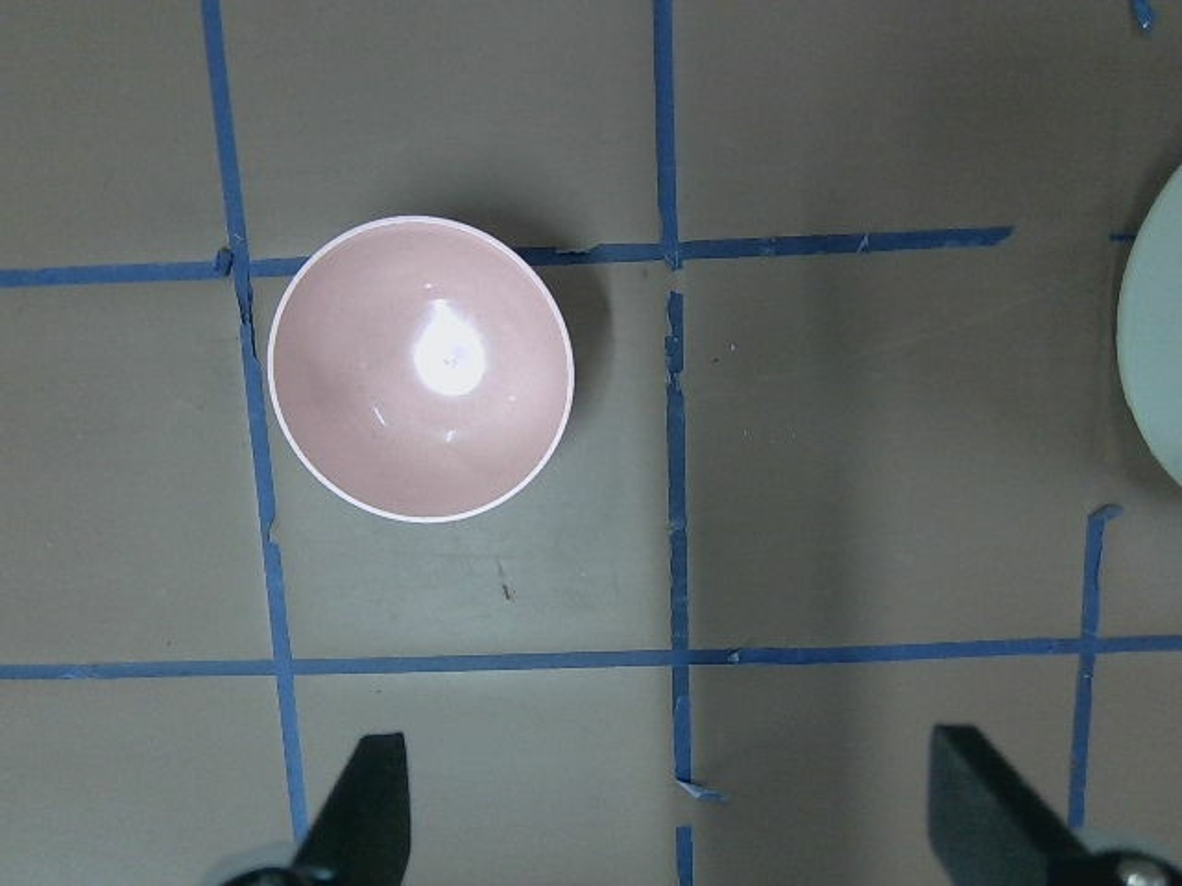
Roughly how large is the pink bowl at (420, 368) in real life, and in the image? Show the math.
True size ≈ 14.7 cm
Edge pixels: (310, 260), (529, 479)
Size in the image = √((529 - 310)² + (479 - 260)²) = 310 px
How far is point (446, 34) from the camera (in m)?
0.45
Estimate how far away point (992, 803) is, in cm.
12.2
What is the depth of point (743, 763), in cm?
52.3
